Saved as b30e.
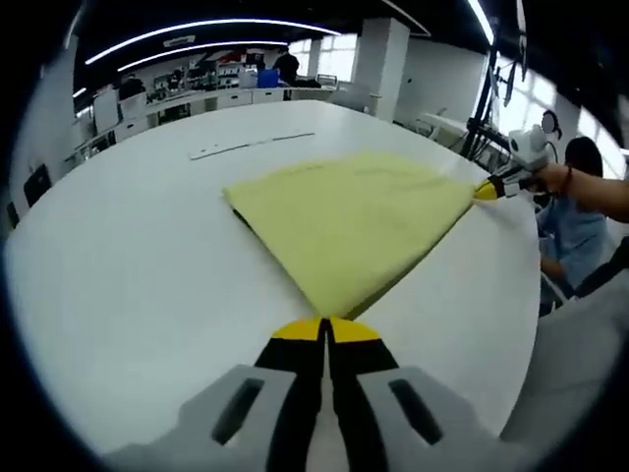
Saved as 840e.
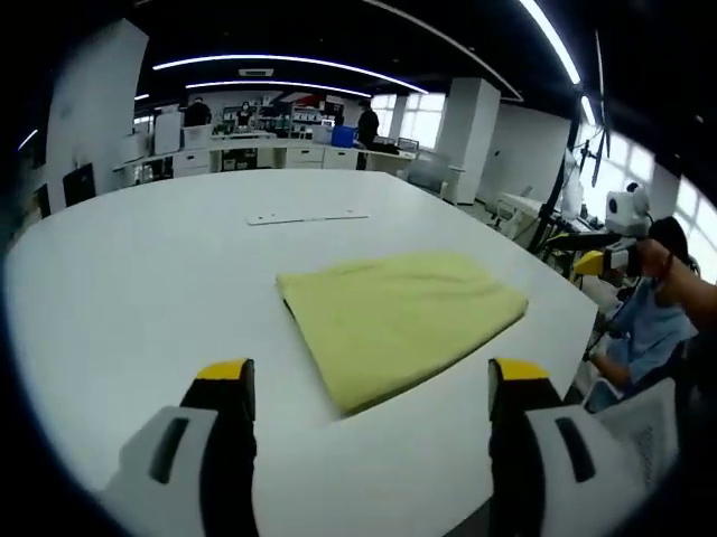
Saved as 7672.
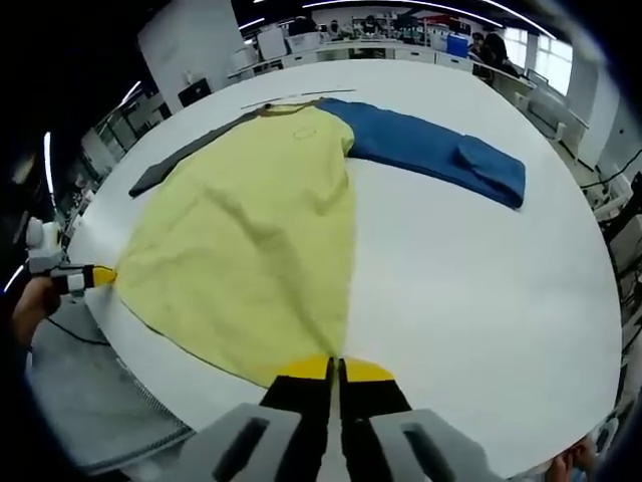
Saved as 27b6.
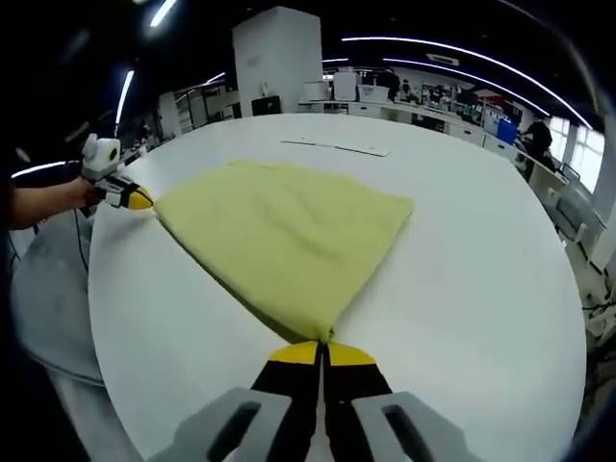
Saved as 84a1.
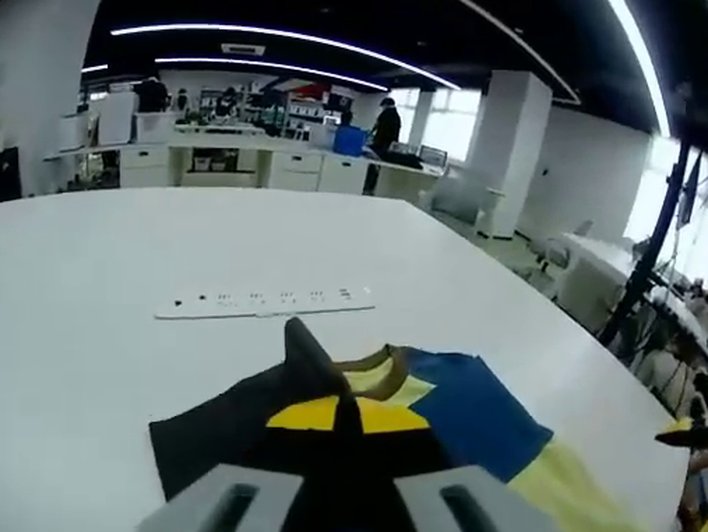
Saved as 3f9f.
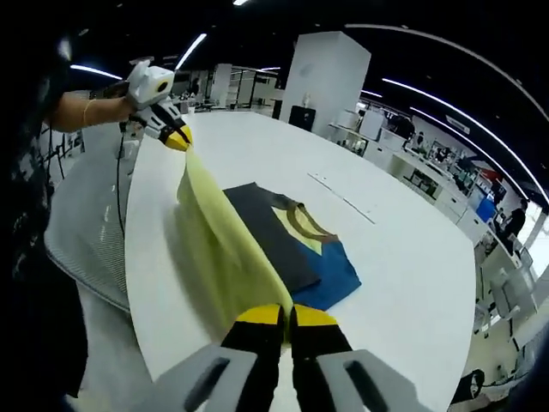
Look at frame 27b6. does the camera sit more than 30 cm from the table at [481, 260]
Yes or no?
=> No
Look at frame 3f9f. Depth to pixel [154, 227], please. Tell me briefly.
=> The range from the camera to pixel [154, 227] is 29.1 cm.
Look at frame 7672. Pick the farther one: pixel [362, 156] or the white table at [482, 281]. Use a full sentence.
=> From the camera's viewpoint, the farther of pixel [362, 156] and the white table at [482, 281] is pixel [362, 156].
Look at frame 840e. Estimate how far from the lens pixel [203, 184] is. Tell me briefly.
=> Along the camera's viewing axis, pixel [203, 184] is 64.6 cm out.
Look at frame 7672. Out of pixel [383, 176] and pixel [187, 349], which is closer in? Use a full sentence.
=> Comparing pixel [383, 176] with pixel [187, 349], the nearer to the camera is pixel [187, 349].
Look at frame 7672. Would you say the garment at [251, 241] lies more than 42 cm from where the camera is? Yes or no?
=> No
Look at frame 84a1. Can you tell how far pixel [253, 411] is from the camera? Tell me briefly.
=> The camera sees pixel [253, 411] at a depth of 21.3 cm.
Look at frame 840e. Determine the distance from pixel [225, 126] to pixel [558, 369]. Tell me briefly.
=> The estimated distance from pixel [558, 369] to pixel [225, 126] is 557.1 cm.
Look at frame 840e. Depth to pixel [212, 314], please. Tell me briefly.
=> The distance from the camera to pixel [212, 314] is 23.6 cm.
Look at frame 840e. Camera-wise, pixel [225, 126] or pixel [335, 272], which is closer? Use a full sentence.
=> For pixel [225, 126] versus pixel [335, 272], closer to the camera is pixel [335, 272].
